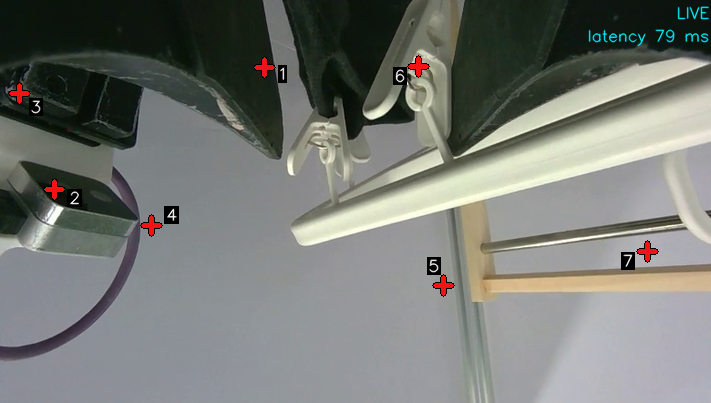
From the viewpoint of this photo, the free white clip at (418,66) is 0.140 metres away.
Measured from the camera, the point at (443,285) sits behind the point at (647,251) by 0.175 metres.
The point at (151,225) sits 0.439 metres from the camera.
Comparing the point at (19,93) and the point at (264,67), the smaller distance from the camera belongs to the point at (264,67).
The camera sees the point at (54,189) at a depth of 0.167 metres.
